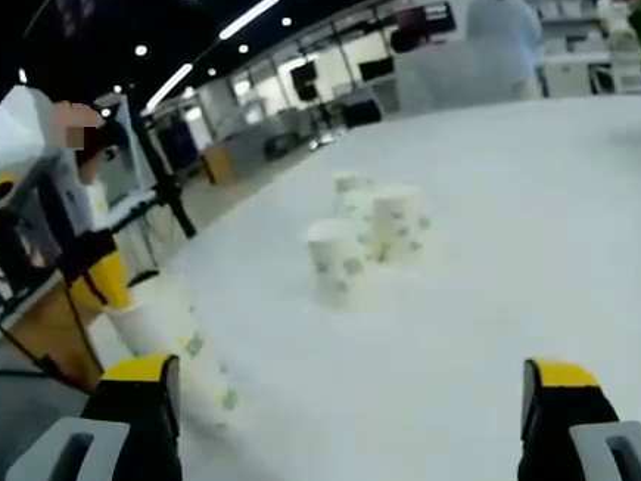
Before the grasp: does the paper cup at pixel x=401, y=219 fit within a 3.9 cm grip aperture?
no
What depth does the camera see the paper cup at pixel x=401, y=219 at? A rough figure will do. Tell me briefly.
Around 32 cm.
